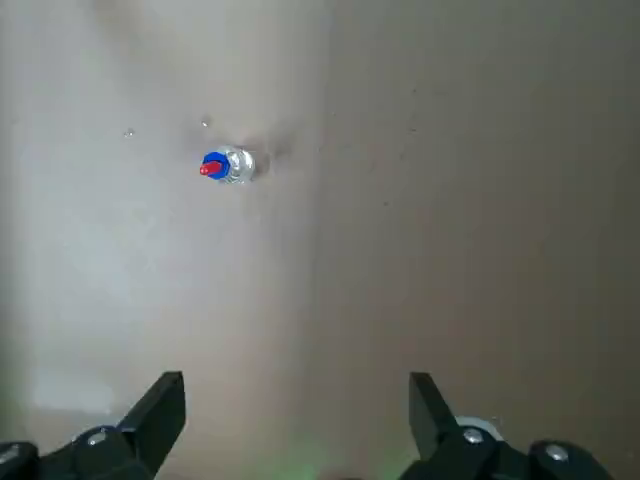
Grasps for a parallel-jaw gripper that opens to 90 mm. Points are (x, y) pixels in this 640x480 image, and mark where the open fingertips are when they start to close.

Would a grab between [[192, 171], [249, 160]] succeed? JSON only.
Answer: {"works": true}

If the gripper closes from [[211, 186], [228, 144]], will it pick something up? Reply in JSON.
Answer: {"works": true}

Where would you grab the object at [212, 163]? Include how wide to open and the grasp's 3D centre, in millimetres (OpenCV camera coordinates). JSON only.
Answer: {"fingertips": [[225, 186], [226, 145]], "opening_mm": 56, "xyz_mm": [-130, -103, 529]}

